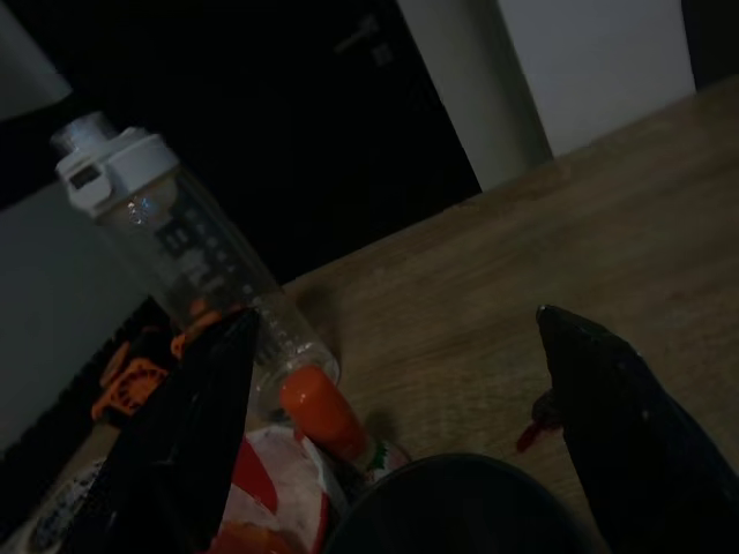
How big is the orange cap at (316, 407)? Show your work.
Actual span ≈ 5.7 cm
Endpoints: (291, 374), (356, 458)
Span in pixels = sqrt((356 - 291)^2 + (458 - 374)^2) = 106 px
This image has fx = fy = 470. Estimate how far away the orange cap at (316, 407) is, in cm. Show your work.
Depth = focal length * actual span / span in pixels = 470 * 5.7 / 106 = 25.3 cm
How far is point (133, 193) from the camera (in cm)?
29.9
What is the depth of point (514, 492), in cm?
16.4
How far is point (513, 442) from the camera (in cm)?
25.9
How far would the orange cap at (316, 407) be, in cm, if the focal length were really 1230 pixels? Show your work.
Depth = focal length * actual span / span in pixels = 1230 * 5.7 / 106 = 66.1 cm
